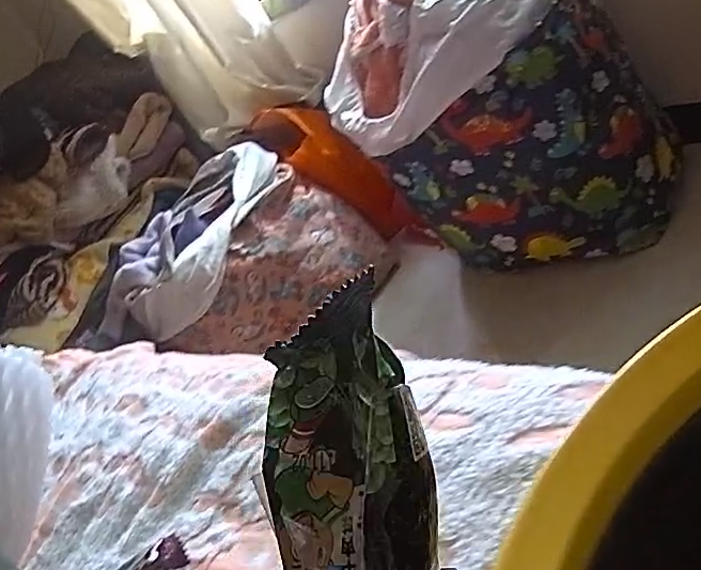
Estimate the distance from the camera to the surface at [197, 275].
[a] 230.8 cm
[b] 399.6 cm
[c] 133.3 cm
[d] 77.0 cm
[c]
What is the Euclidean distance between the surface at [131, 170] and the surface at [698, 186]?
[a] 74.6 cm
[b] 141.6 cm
[b]
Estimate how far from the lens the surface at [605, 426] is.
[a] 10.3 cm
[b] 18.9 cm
[b]
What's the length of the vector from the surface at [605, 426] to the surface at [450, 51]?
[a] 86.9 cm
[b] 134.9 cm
[a]
